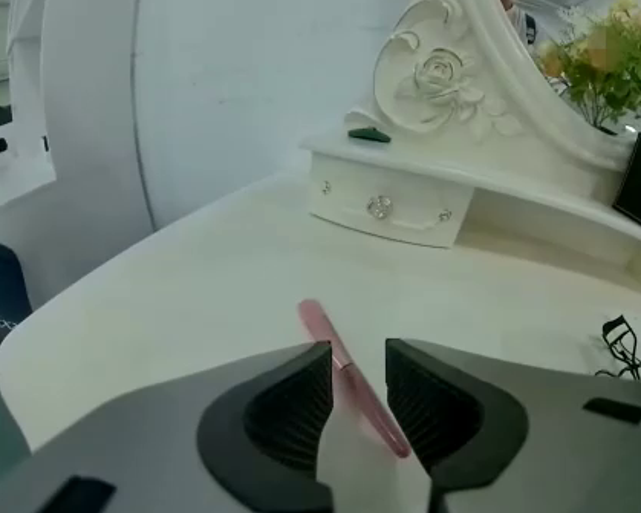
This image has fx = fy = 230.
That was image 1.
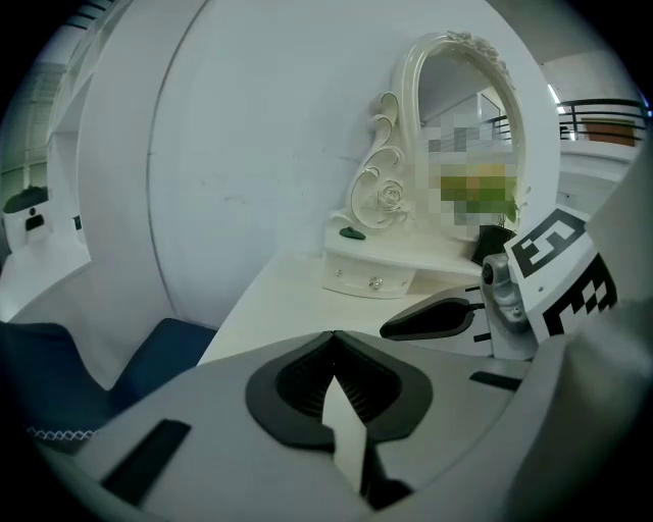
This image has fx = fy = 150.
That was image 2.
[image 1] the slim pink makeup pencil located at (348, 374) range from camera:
12.4 centimeters
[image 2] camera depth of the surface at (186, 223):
36.8 centimeters
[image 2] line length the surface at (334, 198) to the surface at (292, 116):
22.6 centimeters
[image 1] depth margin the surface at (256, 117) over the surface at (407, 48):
17.5 centimeters
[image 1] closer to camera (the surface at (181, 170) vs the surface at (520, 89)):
The surface at (520, 89)
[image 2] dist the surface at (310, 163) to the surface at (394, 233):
25.9 centimeters
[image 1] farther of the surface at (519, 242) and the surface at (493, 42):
The surface at (519, 242)
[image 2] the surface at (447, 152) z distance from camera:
26.5 centimeters
